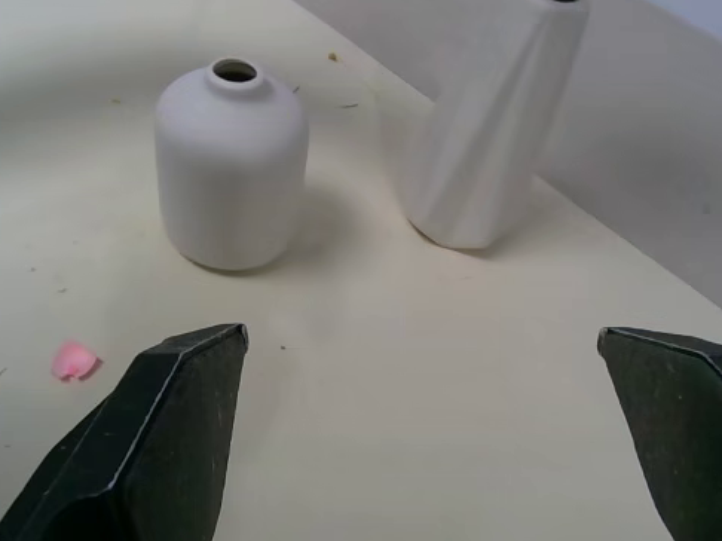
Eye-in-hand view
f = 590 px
Operator: What's the straight distance from the spot at pixel [339, 347] over to the pink petal at [75, 361]? Answer in centimeters. Number only.
Robot: 12.1
Operator: Which is closest to the camera between the spot at pixel [498, 235] and the spot at pixel [337, 324]?
Robot: spot at pixel [337, 324]
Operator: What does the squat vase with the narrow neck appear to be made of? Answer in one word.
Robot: Ceramic
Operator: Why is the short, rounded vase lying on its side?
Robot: It isn't lying on its side; the short, rounded vase is standing upright.
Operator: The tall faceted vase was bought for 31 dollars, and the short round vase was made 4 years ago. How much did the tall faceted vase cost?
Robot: The tall faceted vase cost 31 dollars.
Operator: I'm checking: the pink petal at [75, 361] further than 10 cm from the camera? (yes/no)
Robot: Yes.
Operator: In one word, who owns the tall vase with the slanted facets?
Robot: Unknown
